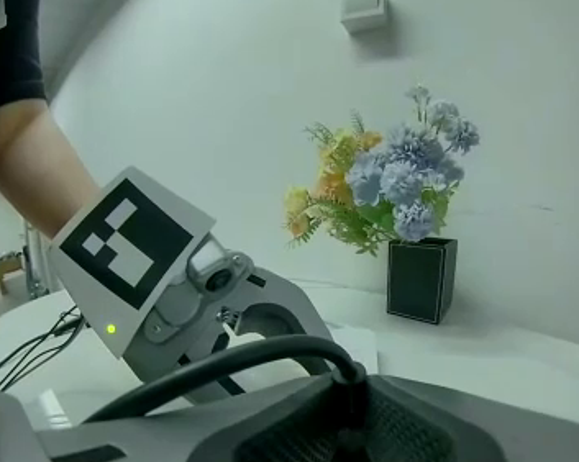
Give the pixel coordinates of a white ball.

not in view

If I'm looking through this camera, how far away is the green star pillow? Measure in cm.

not in the image

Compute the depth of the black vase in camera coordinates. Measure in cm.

31.4

